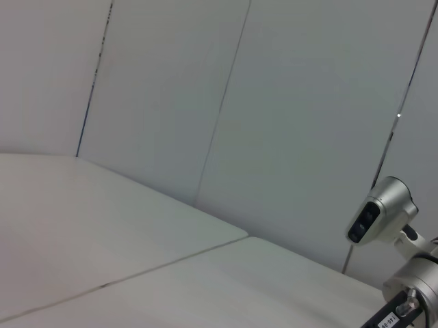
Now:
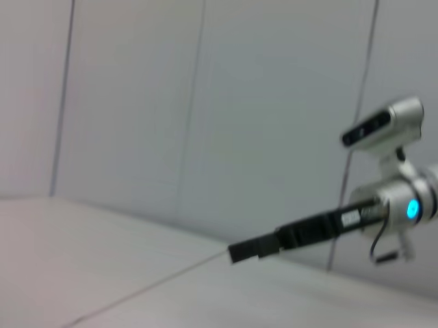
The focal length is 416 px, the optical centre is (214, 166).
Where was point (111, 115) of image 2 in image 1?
[146, 86]
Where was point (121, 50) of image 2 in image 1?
[165, 22]
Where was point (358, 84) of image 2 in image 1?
[402, 93]
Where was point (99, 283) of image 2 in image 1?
[121, 253]
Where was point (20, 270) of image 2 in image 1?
[46, 230]
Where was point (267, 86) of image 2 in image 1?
[308, 81]
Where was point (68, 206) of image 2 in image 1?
[92, 170]
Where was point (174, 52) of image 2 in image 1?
[218, 33]
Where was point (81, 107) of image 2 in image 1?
[116, 74]
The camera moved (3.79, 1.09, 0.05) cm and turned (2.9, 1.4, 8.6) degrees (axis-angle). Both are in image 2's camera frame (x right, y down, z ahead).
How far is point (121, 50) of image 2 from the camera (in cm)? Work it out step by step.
Same point in image 1: (165, 22)
Lens distortion: small
With the camera's turn undone = (165, 22) rotated by (-2.9, -1.4, -8.6) degrees = (136, 54)
Parallax in x = 136 − 121 = 15 px
Pixels from centre = 136 − 214 = -78 px
Depth = (focal length × move right − pixels from centre × move ahead) ÷ parallax = (416 × 3.79 − (-78) × 0.05) ÷ 15 = (1576.64 − (-3.9)) ÷ 15 = 1580.54 ÷ 15 = 105.4 cm
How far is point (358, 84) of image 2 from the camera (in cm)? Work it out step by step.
Same point in image 1: (402, 93)
Lens distortion: small
With the camera's turn undone = (402, 93) rotated by (-2.9, -1.4, -8.6) degrees = (377, 89)
Parallax in x = 377 − 358 = 19 px
Pixels from centre = 377 − 214 = 163 px
Depth = (focal length × move right − pixels from centre × move ahead) ÷ parallax = (416 × 3.79 − 163 × 0.05) ÷ 19 = (1576.64 − 8.15) ÷ 19 = 1568.49 ÷ 19 = 82.6 cm
